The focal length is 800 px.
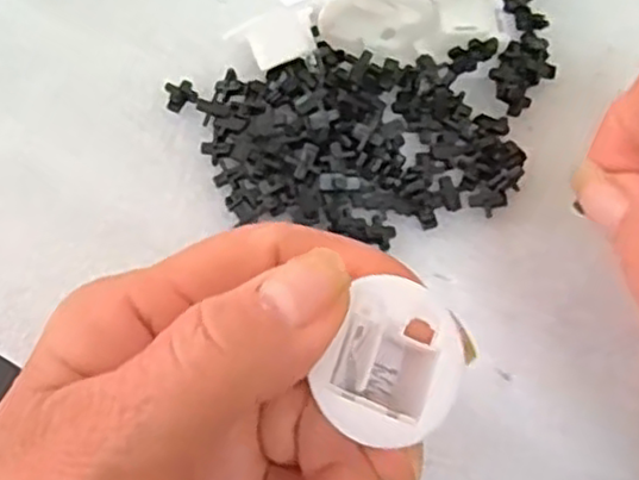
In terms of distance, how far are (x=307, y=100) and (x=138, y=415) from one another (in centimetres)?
12.7

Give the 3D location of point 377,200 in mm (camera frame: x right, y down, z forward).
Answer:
(16, -12, 236)

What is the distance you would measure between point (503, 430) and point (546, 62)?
0.11 meters

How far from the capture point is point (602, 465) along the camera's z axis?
0.22m

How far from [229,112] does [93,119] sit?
4.2cm

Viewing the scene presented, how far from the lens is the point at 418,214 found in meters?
0.24

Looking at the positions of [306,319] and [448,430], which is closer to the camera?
[306,319]

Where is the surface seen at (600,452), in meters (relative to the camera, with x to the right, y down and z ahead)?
(0.071, 0.054, 0.219)

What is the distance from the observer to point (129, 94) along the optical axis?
0.799ft

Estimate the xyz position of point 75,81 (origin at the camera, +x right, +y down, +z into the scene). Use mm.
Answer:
(-77, -50, 243)

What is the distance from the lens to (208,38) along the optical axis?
257 mm

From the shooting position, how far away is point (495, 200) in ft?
0.79

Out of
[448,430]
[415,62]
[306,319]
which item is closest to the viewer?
[306,319]

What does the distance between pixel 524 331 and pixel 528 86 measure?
0.250 feet

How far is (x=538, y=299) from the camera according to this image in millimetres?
234

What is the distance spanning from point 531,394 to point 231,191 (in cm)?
9.9

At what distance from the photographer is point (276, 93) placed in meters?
0.24

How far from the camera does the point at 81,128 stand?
0.780 feet

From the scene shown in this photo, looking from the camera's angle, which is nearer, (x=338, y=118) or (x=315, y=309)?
(x=315, y=309)

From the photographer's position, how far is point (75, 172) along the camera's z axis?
0.23 m

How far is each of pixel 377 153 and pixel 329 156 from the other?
0.01 metres

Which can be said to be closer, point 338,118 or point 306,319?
point 306,319

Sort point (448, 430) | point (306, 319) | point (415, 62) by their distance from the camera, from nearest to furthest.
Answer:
point (306, 319), point (448, 430), point (415, 62)
